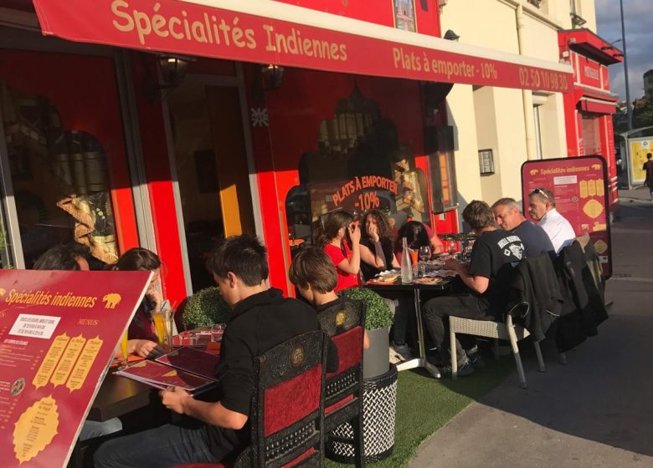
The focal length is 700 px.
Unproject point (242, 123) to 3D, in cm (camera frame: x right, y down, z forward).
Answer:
(-76, -100, 628)

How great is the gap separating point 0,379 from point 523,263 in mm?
3571

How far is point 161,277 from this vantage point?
5402 mm

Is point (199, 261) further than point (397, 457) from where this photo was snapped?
Yes

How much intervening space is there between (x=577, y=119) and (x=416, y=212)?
9.11 metres

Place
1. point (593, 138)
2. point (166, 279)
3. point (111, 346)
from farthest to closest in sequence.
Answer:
1. point (593, 138)
2. point (166, 279)
3. point (111, 346)

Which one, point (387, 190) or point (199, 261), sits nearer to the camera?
point (199, 261)

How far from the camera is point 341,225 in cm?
566

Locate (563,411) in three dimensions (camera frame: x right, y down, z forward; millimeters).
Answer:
(1521, 1140, 4477)

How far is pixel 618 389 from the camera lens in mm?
4781

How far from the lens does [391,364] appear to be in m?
4.13

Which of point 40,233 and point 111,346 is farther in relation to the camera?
point 40,233

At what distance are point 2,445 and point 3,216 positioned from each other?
2554mm

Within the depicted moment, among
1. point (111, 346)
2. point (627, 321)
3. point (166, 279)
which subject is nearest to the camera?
point (111, 346)

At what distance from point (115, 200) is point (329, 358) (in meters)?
2.73

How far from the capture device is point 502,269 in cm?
516

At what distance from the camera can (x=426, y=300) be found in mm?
6164

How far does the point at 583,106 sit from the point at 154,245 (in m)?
13.7

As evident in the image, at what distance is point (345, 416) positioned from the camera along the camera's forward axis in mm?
3277

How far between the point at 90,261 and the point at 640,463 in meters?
3.74

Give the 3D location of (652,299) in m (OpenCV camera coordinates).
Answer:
(3.45, 0.69, 7.39)

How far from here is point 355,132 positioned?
7.79m

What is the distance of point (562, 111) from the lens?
1489 cm
